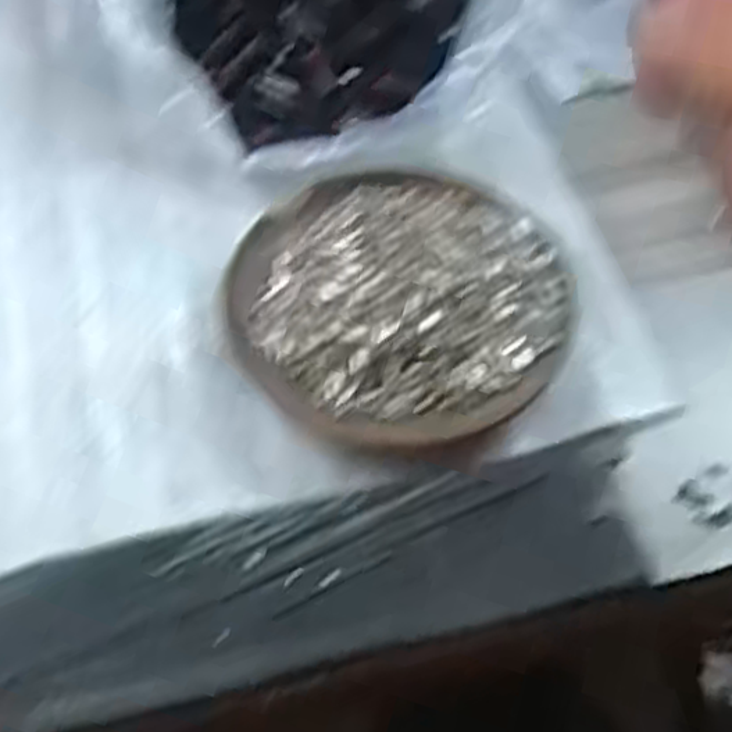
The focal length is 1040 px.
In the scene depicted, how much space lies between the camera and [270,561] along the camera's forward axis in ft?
1.009

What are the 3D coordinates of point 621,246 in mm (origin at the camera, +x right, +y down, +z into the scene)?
(94, -44, 380)

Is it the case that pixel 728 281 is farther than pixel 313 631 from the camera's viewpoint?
Yes

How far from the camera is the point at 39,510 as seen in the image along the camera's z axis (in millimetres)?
323

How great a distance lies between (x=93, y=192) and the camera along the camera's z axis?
0.400 meters

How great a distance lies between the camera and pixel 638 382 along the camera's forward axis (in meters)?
0.347

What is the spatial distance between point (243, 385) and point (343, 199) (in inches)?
3.05

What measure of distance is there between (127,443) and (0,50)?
0.212 meters

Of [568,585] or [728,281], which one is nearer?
[568,585]

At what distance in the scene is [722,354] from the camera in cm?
35.5

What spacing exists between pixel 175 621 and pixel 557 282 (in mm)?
163

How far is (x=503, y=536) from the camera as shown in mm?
307

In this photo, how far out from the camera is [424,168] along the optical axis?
1.286 ft

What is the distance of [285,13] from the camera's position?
41.5 centimetres

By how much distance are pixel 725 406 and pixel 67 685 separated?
0.721 feet

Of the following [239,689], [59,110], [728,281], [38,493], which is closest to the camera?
[239,689]

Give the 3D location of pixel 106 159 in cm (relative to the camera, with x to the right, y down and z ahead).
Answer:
(-10.2, -8.1, 41.0)

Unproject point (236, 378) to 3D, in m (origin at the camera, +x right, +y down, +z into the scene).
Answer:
(-0.043, 0.004, 0.349)

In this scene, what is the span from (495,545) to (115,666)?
111 millimetres

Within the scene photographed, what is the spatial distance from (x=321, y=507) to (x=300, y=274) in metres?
0.083

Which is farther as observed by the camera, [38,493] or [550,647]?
[550,647]

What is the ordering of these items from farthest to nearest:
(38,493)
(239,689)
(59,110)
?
(59,110), (38,493), (239,689)

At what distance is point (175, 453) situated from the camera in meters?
0.338
